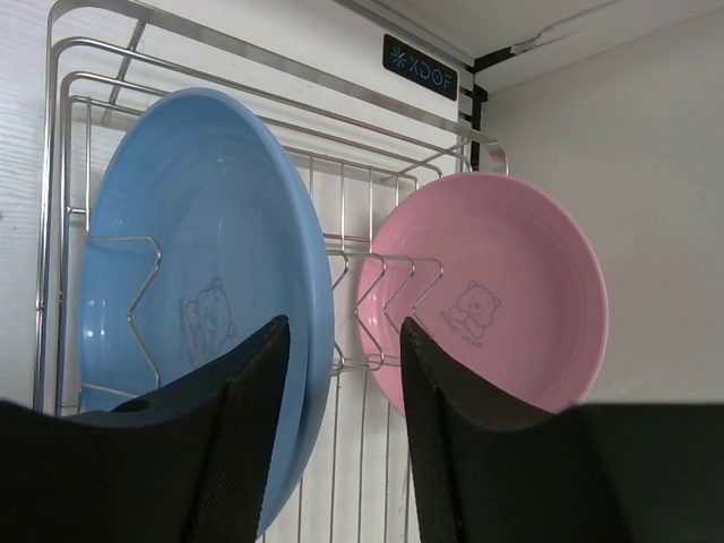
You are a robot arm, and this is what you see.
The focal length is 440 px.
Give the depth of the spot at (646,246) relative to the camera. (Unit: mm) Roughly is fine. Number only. 428
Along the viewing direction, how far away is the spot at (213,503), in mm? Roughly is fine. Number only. 68
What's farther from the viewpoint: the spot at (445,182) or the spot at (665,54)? spot at (665,54)
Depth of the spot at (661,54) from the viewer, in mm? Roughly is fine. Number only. 422
